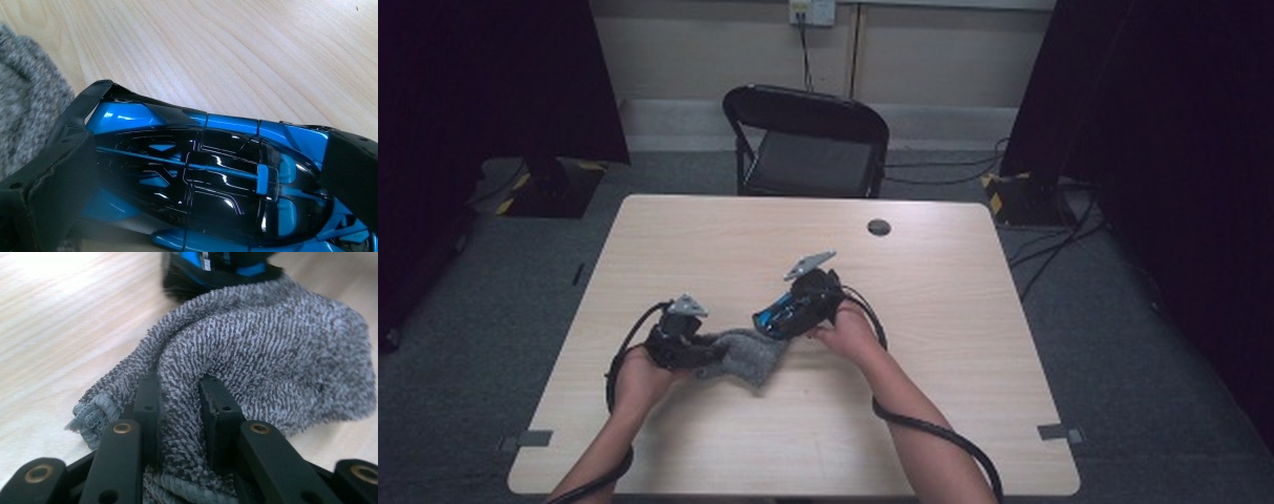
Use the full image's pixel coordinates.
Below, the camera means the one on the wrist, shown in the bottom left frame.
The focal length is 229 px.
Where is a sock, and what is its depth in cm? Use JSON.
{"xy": [270, 351], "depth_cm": 10.1}
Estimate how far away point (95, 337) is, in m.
0.138
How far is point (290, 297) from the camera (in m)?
0.108
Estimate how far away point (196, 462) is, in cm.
7.7
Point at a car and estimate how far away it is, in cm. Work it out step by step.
Position in the image: (217, 265)
Edges: (163, 276), (278, 276)
Size in the image = 278 − 163 = 115 px
Real size ≈ 6.5 cm
Depth = focal length × real size / size in the image = 229 × 6.5 / 115 = 12.9 cm
